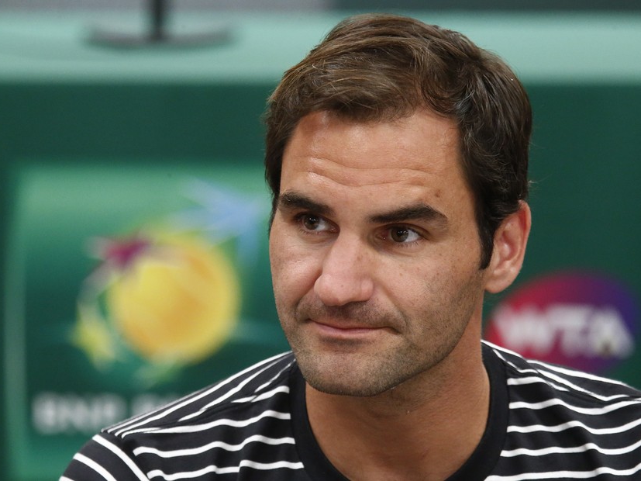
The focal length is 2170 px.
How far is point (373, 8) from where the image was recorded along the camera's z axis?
750cm

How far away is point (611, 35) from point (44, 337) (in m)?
1.99

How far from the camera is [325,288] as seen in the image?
11.9 feet

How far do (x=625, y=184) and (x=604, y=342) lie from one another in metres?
0.45

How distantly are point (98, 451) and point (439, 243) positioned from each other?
720mm

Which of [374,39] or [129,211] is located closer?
[374,39]

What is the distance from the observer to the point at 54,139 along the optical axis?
603 cm

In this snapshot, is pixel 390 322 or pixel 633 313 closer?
pixel 390 322

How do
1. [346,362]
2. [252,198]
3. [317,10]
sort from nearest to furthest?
1. [346,362]
2. [252,198]
3. [317,10]

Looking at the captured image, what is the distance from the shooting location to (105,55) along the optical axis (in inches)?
247

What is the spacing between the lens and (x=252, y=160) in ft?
19.9

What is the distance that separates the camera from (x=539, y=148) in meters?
6.04

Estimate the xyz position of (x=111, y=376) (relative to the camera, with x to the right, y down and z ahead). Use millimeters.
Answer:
(-589, 383, 6104)

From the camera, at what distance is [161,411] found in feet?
13.8

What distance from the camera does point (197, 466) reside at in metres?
3.96

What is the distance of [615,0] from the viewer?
742 centimetres

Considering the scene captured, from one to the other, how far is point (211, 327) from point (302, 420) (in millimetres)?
1993

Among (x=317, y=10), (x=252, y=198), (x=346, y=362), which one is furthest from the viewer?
(x=317, y=10)

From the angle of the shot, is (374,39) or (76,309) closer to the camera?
(374,39)

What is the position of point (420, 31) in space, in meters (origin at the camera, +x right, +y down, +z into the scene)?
(0.19, -0.39, 4.10)

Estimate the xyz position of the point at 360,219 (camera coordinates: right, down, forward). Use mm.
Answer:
(67, -35, 3701)

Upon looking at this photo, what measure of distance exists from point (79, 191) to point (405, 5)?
1934mm

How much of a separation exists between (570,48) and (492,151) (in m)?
2.54
